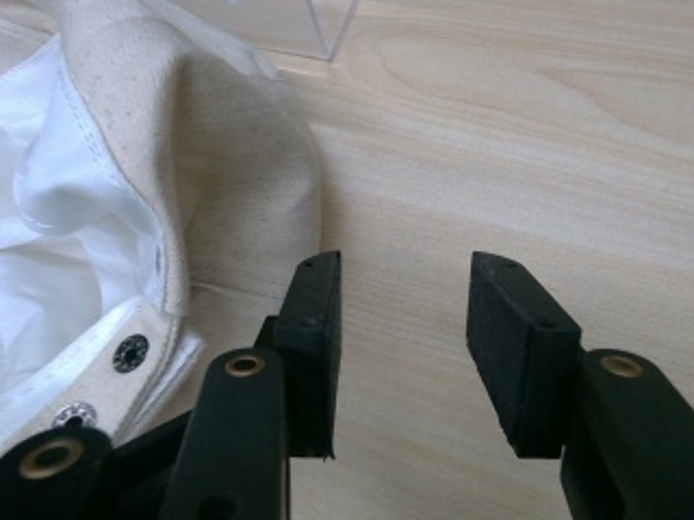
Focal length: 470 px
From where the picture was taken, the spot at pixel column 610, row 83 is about 174 millimetres away.
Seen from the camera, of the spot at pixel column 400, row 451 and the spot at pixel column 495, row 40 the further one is the spot at pixel column 495, row 40.
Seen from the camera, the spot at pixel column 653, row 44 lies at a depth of 174 millimetres.
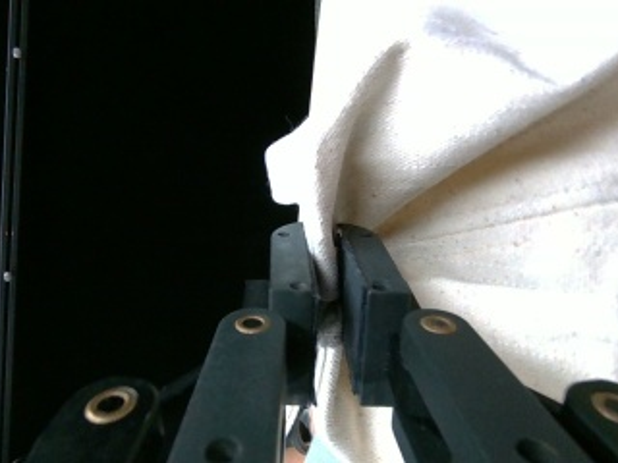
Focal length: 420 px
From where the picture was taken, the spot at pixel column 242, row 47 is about 1116 millimetres away.
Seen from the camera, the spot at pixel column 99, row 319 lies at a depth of 1078 millimetres.
